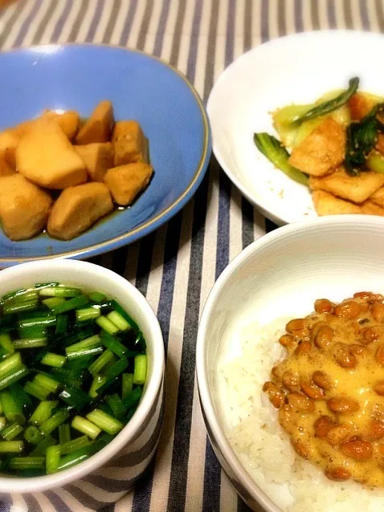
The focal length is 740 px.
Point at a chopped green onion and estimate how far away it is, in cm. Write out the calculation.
Pixel: (59, 292)
Edges: (38, 291), (80, 292)
Apparent span = √((80 − 38)² + (292 − 291)²) = 42 px
Real span ≈ 2.3 cm
Depth = focal length × real span ÷ apparent span = 740 × 2.3 ÷ 42 = 40.5 cm
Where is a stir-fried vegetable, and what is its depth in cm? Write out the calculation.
Pixel: (315, 108)
Edges: (275, 120), (357, 89)
Apparent span = √((357 − 275)² + (120 − 89)²) = 88 px
Real span ≈ 6.4 cm
Depth = focal length × real span ÷ apparent span = 740 × 6.4 ÷ 88 = 53.8 cm
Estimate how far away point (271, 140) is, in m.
0.53
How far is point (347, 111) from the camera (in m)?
0.54
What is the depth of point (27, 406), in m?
0.37
